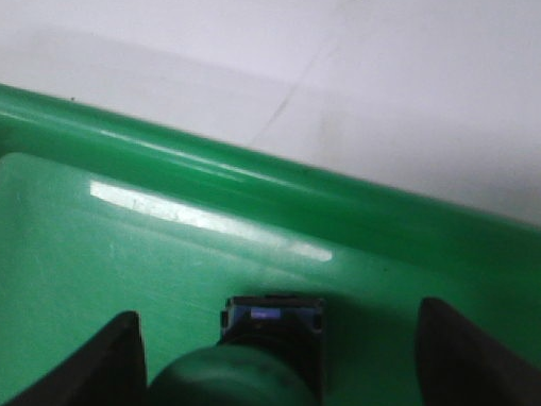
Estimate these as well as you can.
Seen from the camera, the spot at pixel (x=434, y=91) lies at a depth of 17 cm.
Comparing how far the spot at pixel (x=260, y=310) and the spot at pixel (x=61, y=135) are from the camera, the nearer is the spot at pixel (x=260, y=310).
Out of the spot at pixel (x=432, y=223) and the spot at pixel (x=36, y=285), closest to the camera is the spot at pixel (x=432, y=223).
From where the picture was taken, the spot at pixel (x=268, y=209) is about 16 cm away.
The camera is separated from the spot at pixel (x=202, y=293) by 18 cm.
